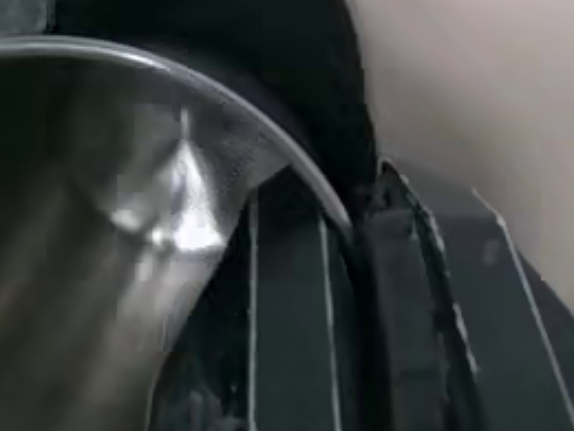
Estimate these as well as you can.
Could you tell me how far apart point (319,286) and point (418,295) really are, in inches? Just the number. 0.3
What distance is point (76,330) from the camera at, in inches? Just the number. 5.0
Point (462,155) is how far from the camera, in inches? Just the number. 6.1
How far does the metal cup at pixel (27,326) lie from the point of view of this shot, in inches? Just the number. 4.8
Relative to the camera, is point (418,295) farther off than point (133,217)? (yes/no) no
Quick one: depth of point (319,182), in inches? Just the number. 3.0
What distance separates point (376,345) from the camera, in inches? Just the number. 2.7
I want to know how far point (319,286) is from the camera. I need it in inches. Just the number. 2.7
